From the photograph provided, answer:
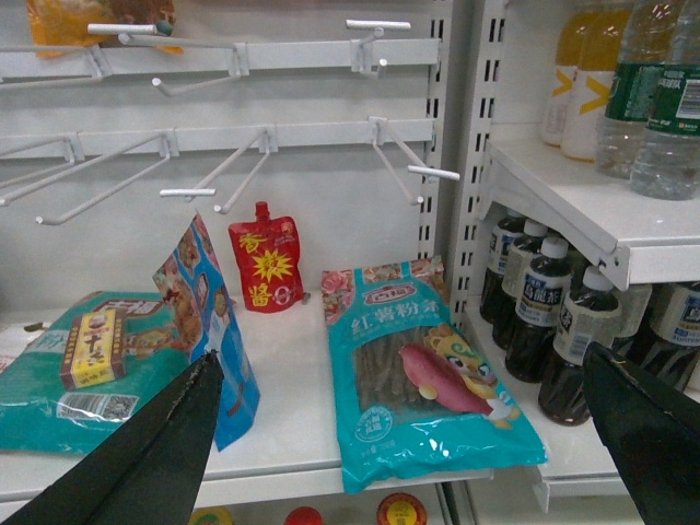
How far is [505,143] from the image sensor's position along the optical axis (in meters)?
0.630

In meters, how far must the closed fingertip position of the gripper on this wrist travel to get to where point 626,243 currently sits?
0.321

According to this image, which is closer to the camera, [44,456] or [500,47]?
[44,456]

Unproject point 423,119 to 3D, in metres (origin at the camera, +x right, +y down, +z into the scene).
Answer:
(0.091, -0.213, 0.606)

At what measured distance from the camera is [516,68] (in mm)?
606

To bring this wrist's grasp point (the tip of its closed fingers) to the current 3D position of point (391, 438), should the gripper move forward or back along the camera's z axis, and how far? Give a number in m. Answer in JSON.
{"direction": "forward", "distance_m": 0.339}

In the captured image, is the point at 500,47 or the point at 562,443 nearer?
the point at 562,443

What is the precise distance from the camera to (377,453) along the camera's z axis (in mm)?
430

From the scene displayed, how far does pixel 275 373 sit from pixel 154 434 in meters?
0.517

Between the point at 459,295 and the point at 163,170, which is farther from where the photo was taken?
the point at 459,295

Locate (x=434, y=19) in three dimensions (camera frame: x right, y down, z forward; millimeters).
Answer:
(101, -335, 572)

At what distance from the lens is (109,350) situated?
49.6 cm

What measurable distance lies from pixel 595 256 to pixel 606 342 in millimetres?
164

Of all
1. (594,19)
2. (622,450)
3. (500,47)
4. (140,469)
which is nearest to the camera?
(140,469)

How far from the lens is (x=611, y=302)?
482 millimetres

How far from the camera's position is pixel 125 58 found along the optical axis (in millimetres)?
522

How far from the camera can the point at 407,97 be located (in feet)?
2.005

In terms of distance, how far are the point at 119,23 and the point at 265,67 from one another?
16.1cm

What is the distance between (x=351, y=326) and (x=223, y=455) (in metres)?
0.236

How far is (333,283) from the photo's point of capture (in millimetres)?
718

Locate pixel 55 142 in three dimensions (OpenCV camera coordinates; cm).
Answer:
(-39.8, -17.3, 57.6)

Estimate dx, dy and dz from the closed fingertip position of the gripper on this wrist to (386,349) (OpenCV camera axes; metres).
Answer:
(0.027, 0.072, 0.452)

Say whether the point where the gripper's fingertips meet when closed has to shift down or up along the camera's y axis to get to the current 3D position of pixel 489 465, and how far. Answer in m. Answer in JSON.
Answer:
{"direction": "down", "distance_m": 0.166}

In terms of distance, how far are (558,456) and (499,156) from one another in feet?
1.279

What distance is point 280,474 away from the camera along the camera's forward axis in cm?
44.8

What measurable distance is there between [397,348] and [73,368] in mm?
362

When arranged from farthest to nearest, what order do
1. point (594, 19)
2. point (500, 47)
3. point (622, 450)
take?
point (500, 47), point (594, 19), point (622, 450)
